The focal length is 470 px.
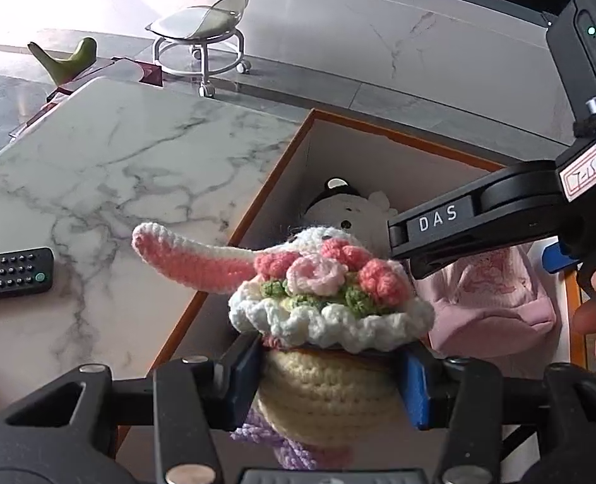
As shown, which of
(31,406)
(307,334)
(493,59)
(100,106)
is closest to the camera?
(31,406)

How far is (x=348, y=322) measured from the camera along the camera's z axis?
0.404 ft

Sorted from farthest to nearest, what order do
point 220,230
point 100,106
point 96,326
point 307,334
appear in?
point 100,106 > point 220,230 > point 96,326 > point 307,334

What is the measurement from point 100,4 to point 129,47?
0.243 metres

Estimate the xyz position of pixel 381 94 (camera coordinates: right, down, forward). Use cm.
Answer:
(26.5, -47.6, 145.7)

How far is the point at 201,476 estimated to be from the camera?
2.49 inches

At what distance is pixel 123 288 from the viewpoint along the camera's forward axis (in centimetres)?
36.7

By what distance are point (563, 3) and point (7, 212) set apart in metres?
1.743

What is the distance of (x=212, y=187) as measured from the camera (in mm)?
461

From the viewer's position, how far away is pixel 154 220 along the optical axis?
42.3 centimetres

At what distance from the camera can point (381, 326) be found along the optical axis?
123mm

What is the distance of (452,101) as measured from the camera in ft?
4.726

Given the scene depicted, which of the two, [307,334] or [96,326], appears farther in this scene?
[96,326]

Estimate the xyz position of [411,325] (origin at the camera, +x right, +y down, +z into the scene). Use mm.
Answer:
(31, 23, 126)

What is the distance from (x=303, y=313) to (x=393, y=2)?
1405 millimetres

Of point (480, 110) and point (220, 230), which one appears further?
point (480, 110)

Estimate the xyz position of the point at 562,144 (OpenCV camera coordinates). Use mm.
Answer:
(894, -327, 1394)

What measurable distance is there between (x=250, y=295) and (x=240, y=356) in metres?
0.024

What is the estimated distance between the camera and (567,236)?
0.163 meters

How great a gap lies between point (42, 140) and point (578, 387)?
57.1cm

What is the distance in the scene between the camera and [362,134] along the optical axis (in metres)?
0.358

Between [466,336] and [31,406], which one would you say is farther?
[466,336]

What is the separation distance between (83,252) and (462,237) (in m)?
0.329
